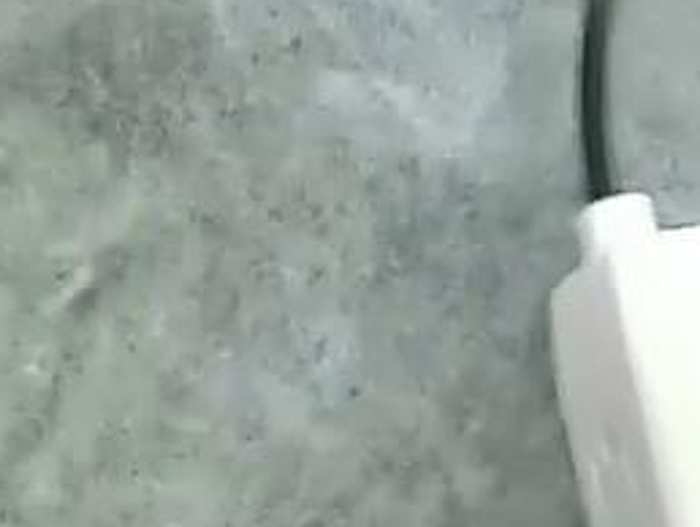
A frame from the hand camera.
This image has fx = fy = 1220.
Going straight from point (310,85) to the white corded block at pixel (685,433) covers 2.8 inches.
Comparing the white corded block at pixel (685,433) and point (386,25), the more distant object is point (386,25).
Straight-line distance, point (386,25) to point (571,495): 2.9 inches.
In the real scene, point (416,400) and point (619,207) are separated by 1.5 inches, point to point.
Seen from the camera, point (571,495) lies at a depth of 7.0 inches.
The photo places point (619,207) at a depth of 6.9 inches.
